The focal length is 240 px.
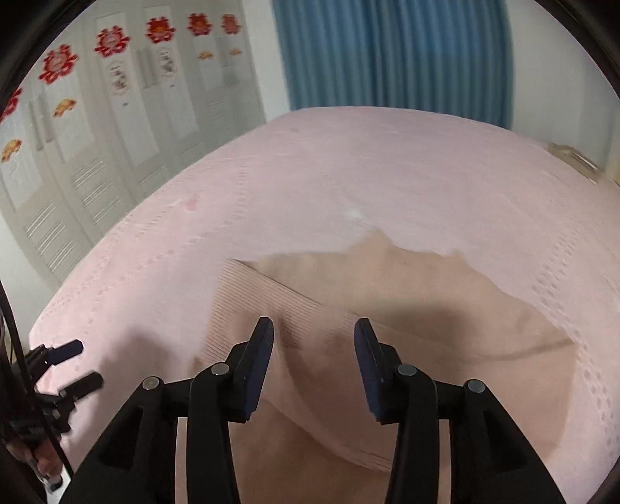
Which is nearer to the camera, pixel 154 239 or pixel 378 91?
pixel 154 239

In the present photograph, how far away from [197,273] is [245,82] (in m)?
2.25

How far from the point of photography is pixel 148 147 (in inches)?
44.36

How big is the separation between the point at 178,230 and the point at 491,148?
94.3cm

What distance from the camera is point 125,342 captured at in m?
0.24

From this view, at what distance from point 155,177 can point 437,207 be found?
1.63 metres

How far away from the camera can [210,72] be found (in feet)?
4.32

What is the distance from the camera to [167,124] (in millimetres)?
1191

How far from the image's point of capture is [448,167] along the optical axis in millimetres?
470

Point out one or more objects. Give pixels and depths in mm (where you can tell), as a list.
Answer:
- blue curtain [395,54]
- pink bed sheet [349,175]: 472 mm
- beige ribbed knit garment [388,318]: 222 mm

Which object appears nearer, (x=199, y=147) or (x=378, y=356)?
(x=378, y=356)

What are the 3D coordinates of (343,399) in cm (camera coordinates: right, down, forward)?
(2.1, 10.3, 15.8)

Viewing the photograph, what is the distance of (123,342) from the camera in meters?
0.24

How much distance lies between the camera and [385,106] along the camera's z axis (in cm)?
154.8

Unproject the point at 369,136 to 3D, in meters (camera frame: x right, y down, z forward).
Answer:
(0.169, -0.396, 0.661)

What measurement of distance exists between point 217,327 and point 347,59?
81.39 inches

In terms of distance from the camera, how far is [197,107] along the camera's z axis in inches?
53.61
